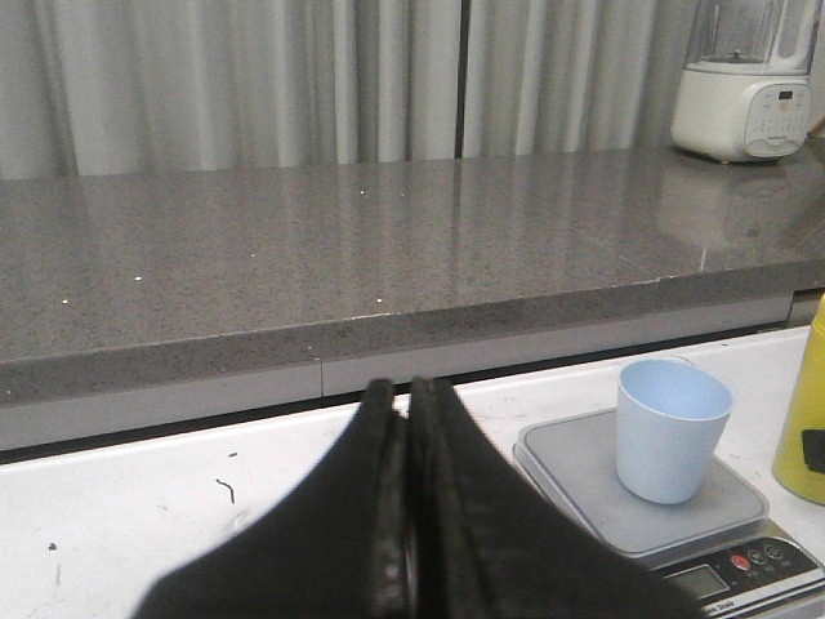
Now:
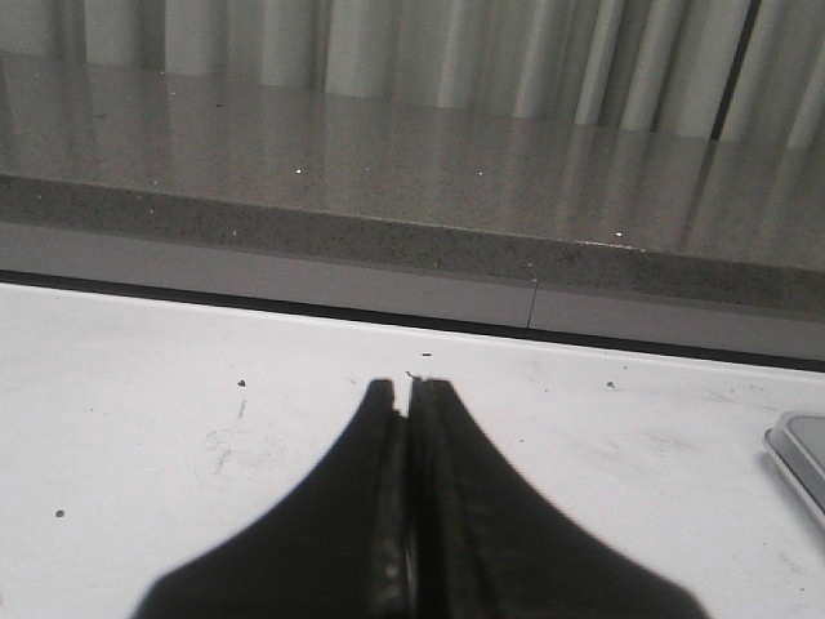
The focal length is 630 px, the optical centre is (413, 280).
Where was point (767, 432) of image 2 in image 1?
[513, 447]
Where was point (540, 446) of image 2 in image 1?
hidden
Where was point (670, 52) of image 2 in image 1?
[406, 88]
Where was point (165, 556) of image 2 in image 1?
out of view
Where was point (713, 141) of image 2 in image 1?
[457, 160]
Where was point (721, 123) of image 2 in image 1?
[461, 141]
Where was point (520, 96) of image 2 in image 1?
[281, 147]
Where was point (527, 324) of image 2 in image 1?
[322, 393]
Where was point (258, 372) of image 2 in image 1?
[67, 529]
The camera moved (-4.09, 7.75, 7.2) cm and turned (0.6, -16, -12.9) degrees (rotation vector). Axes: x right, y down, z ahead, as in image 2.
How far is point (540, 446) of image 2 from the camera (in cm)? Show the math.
Same point in image 1: hidden, so can't triangulate
Depth by eye ~ 41.8 cm
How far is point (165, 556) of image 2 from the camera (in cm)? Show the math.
Same point in image 1: out of view, so can't triangulate
Depth by eye ~ 30.6 cm
